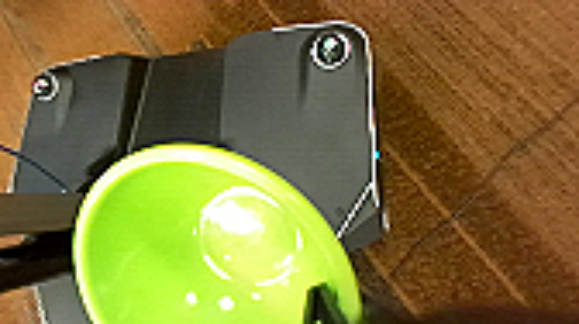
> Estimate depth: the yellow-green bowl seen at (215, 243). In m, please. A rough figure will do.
Approx. 0.17 m.
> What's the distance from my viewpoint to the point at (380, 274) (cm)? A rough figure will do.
Approx. 67 cm.
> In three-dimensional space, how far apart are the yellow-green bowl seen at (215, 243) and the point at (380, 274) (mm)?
Approx. 593 mm.
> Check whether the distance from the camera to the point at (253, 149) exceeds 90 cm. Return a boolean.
False
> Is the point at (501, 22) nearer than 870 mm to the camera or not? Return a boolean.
True
